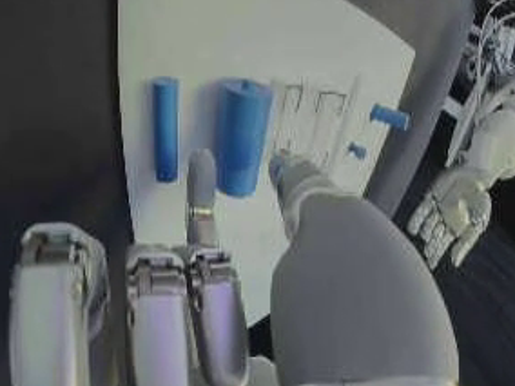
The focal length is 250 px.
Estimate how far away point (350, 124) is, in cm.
25.3
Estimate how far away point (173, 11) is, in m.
0.097
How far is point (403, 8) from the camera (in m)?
0.215
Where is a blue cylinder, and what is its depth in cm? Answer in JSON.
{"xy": [245, 107], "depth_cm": 12.6}
